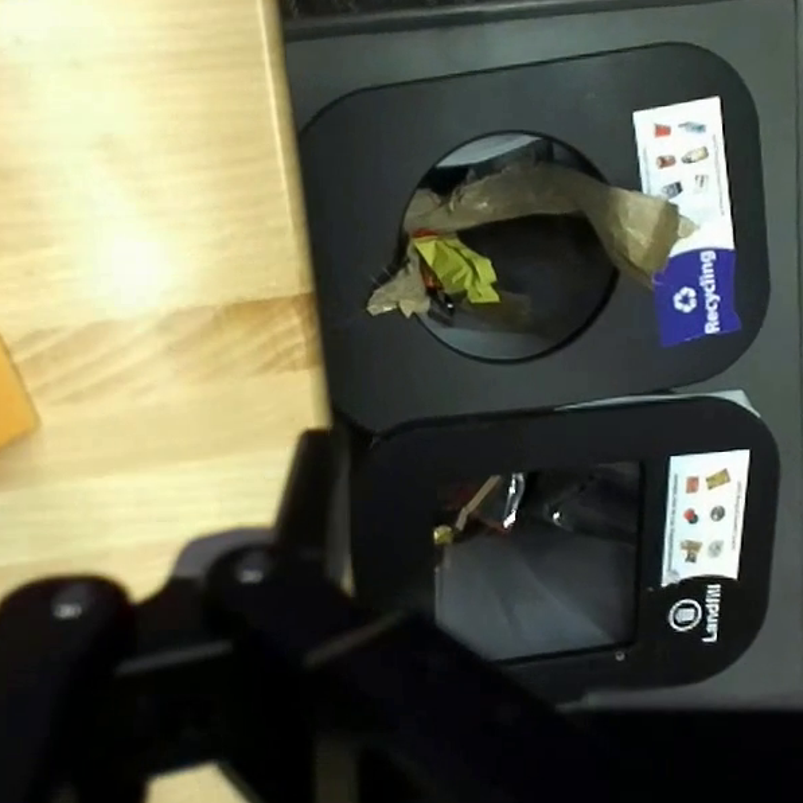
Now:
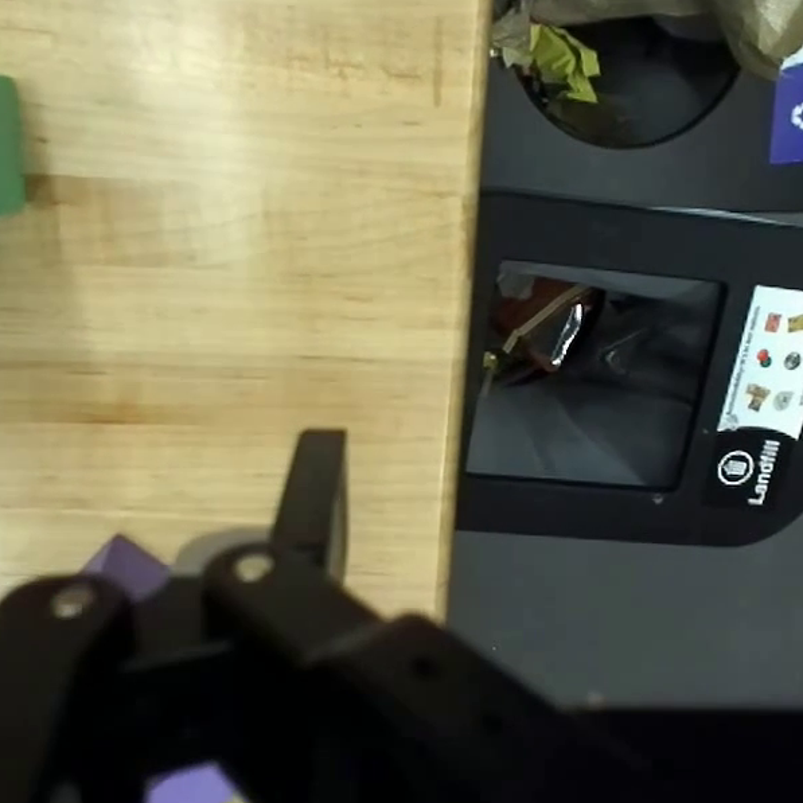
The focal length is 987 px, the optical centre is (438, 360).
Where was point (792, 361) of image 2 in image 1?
[717, 513]
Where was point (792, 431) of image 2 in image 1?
[730, 572]
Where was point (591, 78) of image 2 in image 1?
[489, 283]
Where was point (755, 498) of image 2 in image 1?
[708, 637]
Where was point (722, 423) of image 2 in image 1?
[665, 578]
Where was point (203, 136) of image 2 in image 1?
hidden
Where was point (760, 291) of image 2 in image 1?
[675, 460]
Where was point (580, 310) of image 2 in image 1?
[519, 476]
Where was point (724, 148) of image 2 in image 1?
[617, 342]
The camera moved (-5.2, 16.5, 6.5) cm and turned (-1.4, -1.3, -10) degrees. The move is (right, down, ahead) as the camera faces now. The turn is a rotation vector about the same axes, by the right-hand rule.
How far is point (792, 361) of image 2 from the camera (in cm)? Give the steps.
Match in image 1: (717, 513)
Lens distortion: small
With the camera's turn undone = (717, 513) rotated by (1.4, 1.3, 10) degrees = (711, 538)
Shift in y = 538 − 361 = 177 px
Pixels from centre = 538 − 360 = 178 px
Depth = (focal length × move down − pixels from centre × move ahead) ÷ shift = (987 × 16.5 − 178 × 6.5) ÷ 177 = (16285.5 − 1157) ÷ 177 = 15128.5 ÷ 177 = 85.5 cm
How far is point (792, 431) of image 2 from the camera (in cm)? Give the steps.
Match in image 1: (730, 572)
Lens distortion: small
With the camera's turn undone = (730, 572) rotated by (1.4, 1.3, 10) degrees = (713, 598)
Shift in y = 598 − 431 = 167 px
Pixels from centre = 598 − 360 = 238 px
Depth = (focal length × move down − pixels from centre × move ahead) ÷ shift = (987 × 16.5 − 238 × 6.5) ÷ 167 = (16285.5 − 1547) ÷ 167 = 14738.5 ÷ 167 = 88.3 cm
